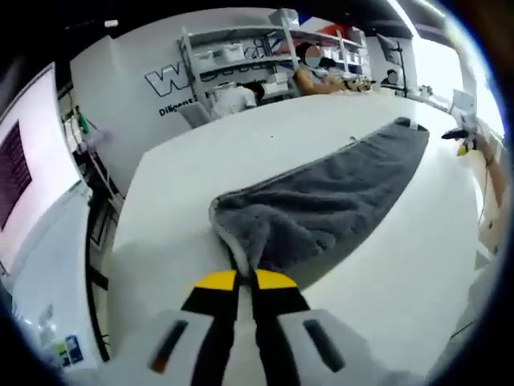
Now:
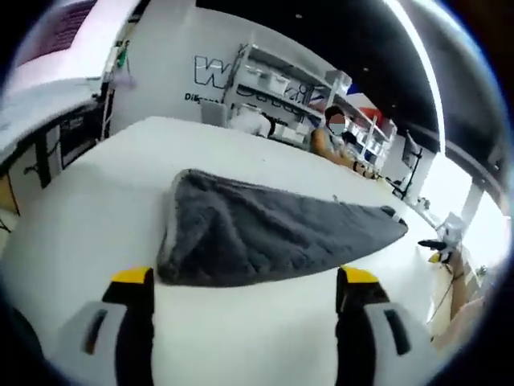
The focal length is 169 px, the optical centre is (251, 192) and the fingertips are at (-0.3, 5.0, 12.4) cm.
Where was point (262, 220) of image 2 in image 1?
[306, 204]
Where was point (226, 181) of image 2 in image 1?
[254, 187]
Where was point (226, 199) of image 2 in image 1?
[265, 203]
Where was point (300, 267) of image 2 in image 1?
[359, 230]
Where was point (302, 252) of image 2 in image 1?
[356, 215]
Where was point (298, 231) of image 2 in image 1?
[342, 198]
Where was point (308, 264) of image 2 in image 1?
[365, 225]
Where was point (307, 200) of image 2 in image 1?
[332, 159]
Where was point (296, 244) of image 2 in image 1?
[348, 209]
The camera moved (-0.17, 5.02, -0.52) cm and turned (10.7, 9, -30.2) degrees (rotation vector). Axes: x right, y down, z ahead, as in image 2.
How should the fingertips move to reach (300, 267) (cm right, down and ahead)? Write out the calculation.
Match in image 1: (359, 230)
Lens distortion: too large to triangulate
Depth ≈ 16.1 cm
Right of the camera ≈ 5.3 cm
Down from the camera ≈ 7.9 cm
Offset = (right, down, depth) − fingertips = (5.3, 7.9, 16.1) − (-0.3, 5.0, 12.4) = (5.6, 2.9, 3.7) cm
Between the fingers? no
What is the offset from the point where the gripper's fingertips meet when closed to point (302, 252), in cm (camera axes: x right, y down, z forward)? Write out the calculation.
Match in image 1: (356, 215)
Lens distortion: too large to triangulate
Depth ≈ 17.2 cm
Right of the camera ≈ 5.7 cm
Down from the camera ≈ 6.7 cm
Offset = (right, down, depth) − fingertips = (5.7, 6.7, 17.2) − (-0.3, 5.0, 12.4) = (6.0, 1.7, 4.8) cm
Between the fingers? no
